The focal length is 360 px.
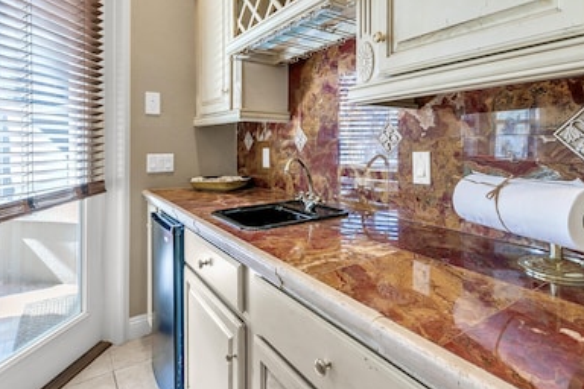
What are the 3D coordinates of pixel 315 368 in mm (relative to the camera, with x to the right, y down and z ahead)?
(48, 333, 727)

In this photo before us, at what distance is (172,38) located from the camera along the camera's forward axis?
216 cm

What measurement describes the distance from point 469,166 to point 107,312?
211cm

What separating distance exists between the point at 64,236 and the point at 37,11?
3.62 feet

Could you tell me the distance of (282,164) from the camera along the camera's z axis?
2.02 m

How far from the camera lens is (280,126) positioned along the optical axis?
2003 mm

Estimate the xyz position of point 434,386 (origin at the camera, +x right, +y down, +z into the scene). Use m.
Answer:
(0.19, 0.26, 0.51)

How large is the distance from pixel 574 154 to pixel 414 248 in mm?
443

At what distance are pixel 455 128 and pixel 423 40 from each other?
382 millimetres

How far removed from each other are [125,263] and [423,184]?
1.75m

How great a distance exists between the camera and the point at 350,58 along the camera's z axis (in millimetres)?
1462

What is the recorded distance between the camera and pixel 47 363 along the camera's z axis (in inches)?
71.3

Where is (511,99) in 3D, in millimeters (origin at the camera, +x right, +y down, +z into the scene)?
(606, -266, 940)

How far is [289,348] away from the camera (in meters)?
0.82

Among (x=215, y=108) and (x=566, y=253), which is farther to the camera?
(x=215, y=108)

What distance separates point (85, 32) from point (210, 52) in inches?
25.2

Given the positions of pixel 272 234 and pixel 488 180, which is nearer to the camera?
pixel 488 180

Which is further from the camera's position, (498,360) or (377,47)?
(377,47)

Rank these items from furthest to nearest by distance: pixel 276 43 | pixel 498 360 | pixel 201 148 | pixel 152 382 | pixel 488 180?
1. pixel 201 148
2. pixel 152 382
3. pixel 276 43
4. pixel 488 180
5. pixel 498 360

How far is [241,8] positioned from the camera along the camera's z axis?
1529 millimetres

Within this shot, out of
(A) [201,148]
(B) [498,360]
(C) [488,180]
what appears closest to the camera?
(B) [498,360]

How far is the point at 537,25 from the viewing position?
1.96ft

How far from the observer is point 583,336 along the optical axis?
53cm
